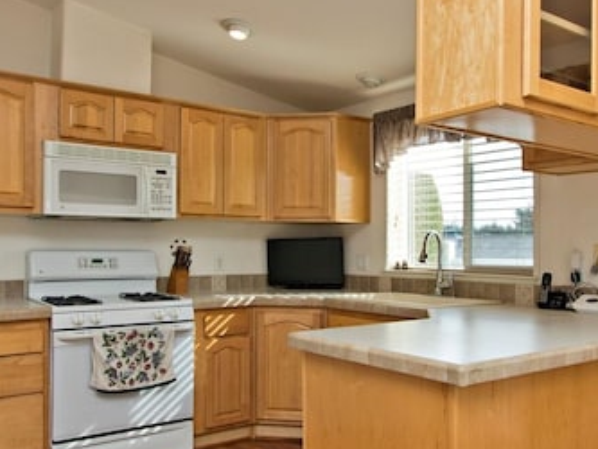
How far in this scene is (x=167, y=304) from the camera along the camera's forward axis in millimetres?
3334

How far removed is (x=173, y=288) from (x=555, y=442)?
2.70 metres

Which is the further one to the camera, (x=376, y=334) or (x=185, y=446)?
(x=185, y=446)

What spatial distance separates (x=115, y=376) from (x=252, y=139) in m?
1.77

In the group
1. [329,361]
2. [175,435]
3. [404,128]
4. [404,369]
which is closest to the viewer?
[404,369]

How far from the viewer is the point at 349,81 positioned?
407 centimetres

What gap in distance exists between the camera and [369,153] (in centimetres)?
425

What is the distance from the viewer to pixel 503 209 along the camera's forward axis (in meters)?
3.36

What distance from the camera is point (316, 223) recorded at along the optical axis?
437 centimetres

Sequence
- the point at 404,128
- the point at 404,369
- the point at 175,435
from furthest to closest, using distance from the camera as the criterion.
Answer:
the point at 404,128, the point at 175,435, the point at 404,369

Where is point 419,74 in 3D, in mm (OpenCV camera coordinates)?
(368, -455, 1819)

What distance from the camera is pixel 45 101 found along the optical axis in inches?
130

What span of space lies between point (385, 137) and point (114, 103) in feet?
5.69

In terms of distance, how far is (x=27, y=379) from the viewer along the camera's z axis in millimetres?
2951

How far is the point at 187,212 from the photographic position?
3775mm

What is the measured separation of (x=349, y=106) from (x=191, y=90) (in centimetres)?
118

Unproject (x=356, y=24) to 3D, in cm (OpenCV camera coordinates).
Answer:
(31, -107, 323)

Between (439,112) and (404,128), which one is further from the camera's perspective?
(404,128)

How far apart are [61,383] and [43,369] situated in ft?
0.37

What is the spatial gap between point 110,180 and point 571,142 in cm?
246

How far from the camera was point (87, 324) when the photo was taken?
3.06m

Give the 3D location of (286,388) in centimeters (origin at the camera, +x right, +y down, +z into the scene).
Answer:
(-7, 102, 365)

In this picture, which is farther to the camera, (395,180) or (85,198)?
(395,180)
